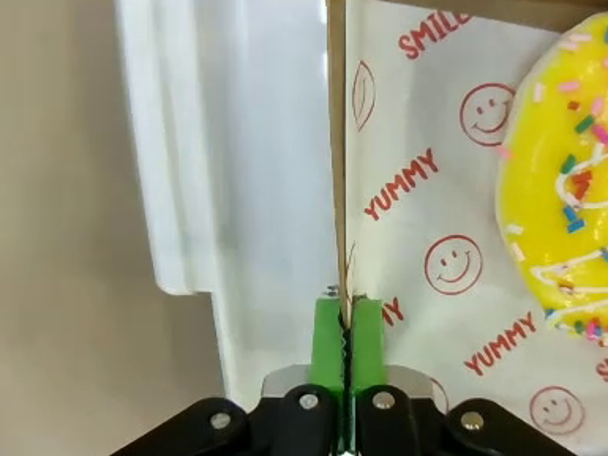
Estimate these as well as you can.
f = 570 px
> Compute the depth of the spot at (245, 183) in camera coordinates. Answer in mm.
About 168 mm
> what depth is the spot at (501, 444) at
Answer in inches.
About 3.6 in
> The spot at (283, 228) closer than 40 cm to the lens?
Yes
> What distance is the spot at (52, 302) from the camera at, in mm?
About 208 mm
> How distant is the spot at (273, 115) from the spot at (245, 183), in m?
About 0.022 m
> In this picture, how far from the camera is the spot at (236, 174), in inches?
About 6.6 in
